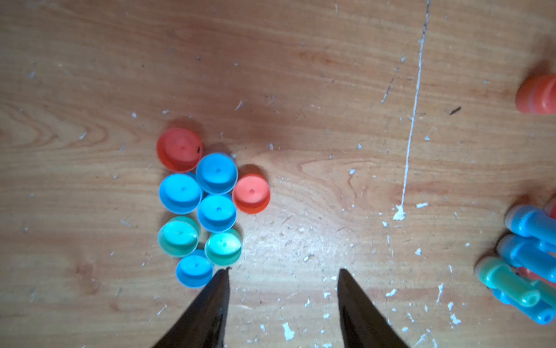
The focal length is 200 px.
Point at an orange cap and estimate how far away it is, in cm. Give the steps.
Position in the image: (178, 144)
Opposite edges: (179, 128), (179, 172)
Size in the image = 172 − 128 = 44 px
Physical size ≈ 2.7 cm
Depth = focal length × physical size ÷ size in the image = 200 × 2.7 ÷ 44 = 12.3 cm
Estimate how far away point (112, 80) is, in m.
0.12
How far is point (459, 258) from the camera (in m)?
0.18
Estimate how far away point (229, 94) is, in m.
0.12
